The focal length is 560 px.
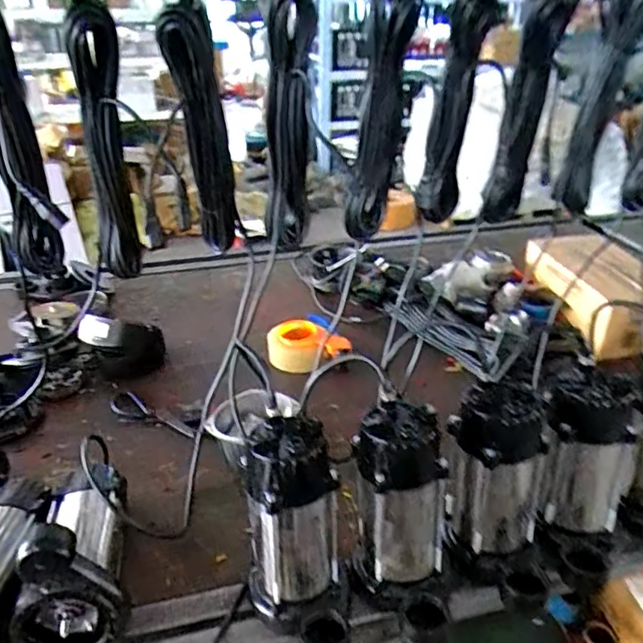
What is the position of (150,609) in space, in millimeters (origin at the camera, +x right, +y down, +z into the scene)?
(-211, 355, 686)

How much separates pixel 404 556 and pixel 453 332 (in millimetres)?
586

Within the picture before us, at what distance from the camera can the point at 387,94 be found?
0.81 m

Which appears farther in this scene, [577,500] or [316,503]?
[577,500]

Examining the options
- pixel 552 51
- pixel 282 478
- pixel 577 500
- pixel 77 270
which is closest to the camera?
pixel 282 478

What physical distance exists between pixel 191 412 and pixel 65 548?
44.0 cm

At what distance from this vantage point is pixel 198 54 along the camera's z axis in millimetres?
694

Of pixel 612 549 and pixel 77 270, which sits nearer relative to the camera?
pixel 612 549

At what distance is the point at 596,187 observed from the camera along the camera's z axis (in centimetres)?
95.4

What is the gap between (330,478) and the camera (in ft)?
1.96

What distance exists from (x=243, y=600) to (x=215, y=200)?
0.57m

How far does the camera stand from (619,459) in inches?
27.01

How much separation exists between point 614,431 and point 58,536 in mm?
630

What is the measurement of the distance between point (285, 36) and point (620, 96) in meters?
0.51

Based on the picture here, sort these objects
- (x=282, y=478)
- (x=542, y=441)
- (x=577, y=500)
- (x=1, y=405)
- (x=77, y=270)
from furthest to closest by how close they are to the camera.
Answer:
(x=77, y=270)
(x=1, y=405)
(x=577, y=500)
(x=542, y=441)
(x=282, y=478)

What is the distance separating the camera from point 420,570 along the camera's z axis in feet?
2.17

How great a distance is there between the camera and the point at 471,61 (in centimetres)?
78.8

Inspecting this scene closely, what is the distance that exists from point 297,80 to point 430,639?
697 millimetres

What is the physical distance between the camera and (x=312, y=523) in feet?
2.03

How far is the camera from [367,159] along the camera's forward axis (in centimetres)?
83.9

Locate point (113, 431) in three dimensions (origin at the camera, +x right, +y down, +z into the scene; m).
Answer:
(-0.361, 0.191, 0.961)

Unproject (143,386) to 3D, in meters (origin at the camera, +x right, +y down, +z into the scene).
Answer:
(-0.353, 0.129, 1.098)

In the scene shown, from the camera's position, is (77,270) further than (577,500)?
Yes
